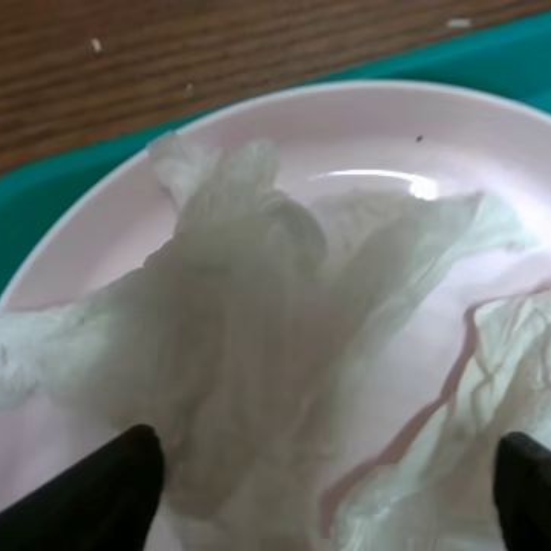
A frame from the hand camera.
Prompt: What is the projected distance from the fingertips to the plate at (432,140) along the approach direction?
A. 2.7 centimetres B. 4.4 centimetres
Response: B.

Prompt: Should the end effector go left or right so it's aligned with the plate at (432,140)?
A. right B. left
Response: A.

